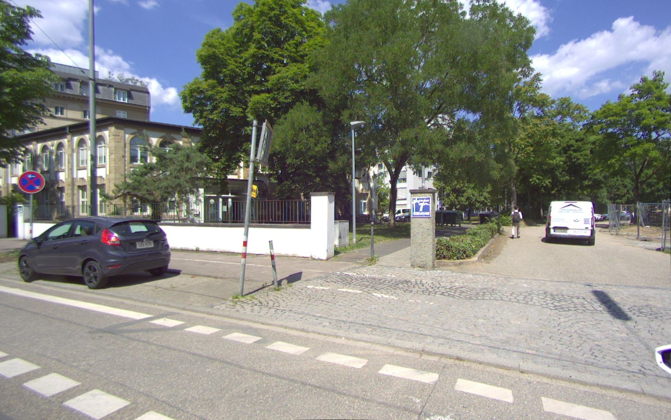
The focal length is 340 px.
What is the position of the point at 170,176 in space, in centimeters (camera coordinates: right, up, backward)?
(-1022, 208, -2095)

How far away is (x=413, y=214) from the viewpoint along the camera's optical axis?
8.92 metres

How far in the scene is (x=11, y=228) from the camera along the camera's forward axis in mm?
20894

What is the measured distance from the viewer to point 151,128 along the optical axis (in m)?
26.2

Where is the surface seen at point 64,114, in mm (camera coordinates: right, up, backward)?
(-35265, 12076, -44434)

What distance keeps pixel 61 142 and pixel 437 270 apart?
32.3 meters

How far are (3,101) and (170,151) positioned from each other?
11333 mm

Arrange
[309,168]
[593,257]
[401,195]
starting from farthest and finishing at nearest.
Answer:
[401,195]
[309,168]
[593,257]

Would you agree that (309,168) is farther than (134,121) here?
No

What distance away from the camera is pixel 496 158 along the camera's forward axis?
64.3 ft

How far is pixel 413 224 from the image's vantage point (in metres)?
8.95

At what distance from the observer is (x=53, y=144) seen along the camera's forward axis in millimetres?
28374

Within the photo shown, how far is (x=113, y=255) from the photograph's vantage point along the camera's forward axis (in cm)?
708

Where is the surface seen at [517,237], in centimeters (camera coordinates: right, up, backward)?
(941, -124, -1801)

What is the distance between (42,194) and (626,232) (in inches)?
1752

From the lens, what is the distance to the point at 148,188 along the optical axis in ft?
64.5

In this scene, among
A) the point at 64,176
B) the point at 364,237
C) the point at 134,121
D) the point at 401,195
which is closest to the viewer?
the point at 364,237

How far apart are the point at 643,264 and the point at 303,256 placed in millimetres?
9220

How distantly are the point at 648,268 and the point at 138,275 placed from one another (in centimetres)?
1219

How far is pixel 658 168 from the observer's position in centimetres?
3029

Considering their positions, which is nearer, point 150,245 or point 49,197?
point 150,245

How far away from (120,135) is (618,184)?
79546 mm

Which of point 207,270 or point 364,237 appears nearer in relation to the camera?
point 207,270
